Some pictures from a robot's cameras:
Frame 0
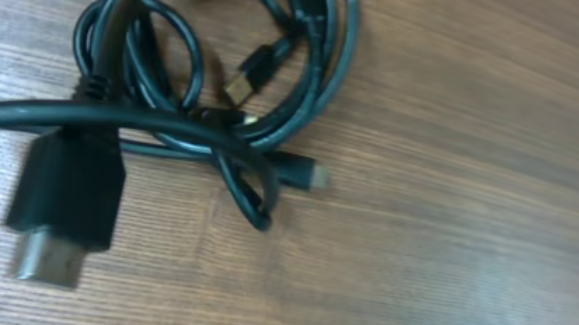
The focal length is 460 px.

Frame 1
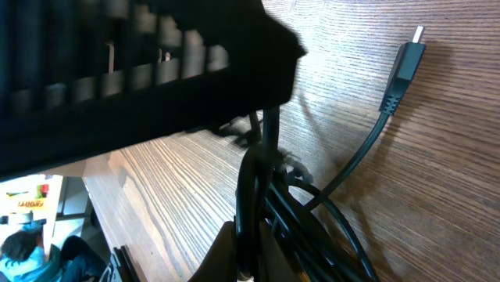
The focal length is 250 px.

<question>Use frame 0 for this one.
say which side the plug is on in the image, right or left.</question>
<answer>left</answer>
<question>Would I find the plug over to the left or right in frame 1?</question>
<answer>right</answer>
